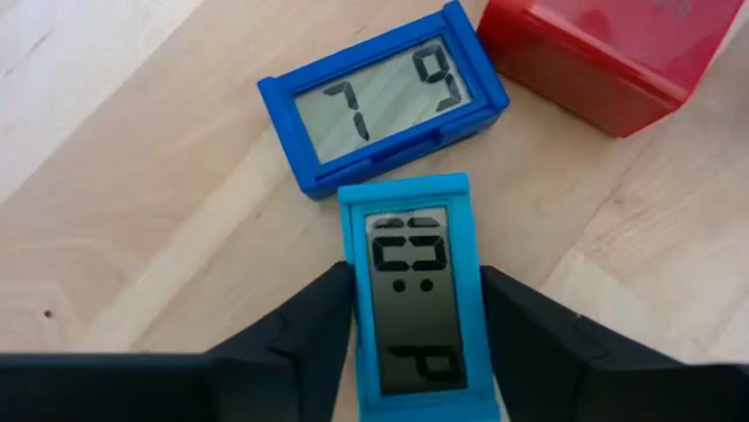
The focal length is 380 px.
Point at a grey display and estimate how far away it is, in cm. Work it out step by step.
Position in the image: (417, 327)
Edge pixels: (405, 212), (424, 392)
Size in the image = sqrt((424 - 405)**2 + (392 - 212)**2) = 181 px
Actual size ~ 4.4 cm
Distance = focal length * actual size / size in the image = 380 * 4.4 / 181 = 9.2 cm
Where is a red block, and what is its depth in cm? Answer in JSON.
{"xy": [612, 56], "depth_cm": 9.1}
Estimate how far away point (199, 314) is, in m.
0.106
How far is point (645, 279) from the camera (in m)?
0.104
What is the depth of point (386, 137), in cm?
10.1
